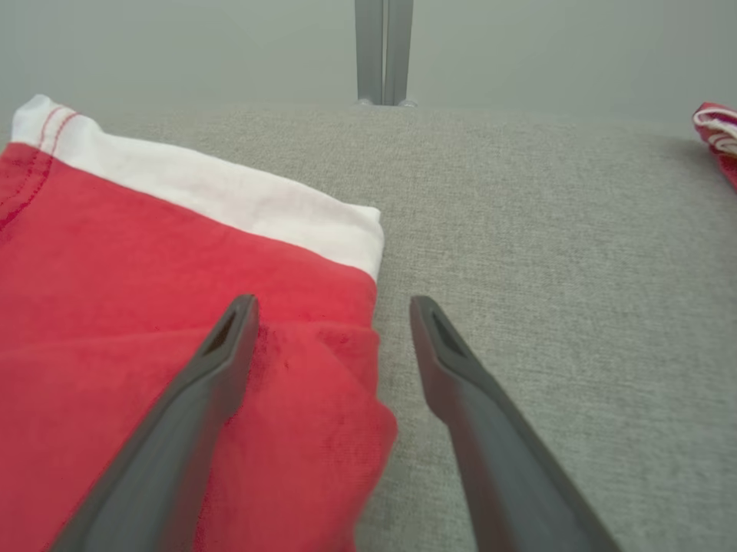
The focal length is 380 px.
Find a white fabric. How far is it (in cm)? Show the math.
Pixel: (252, 200)
Edge pixels: (17, 110), (382, 247)
Span in pixels = √((382 - 17)² + (247 - 110)²) = 390 px
Actual span ≈ 14.9 cm
Distance = focal length × actual span / span in pixels = 380 × 14.9 / 390 = 14.5 cm
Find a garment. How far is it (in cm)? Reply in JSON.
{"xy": [24, 326], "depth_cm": 11.0}
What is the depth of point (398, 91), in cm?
56.0
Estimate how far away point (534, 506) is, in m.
0.056
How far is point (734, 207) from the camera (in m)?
0.183
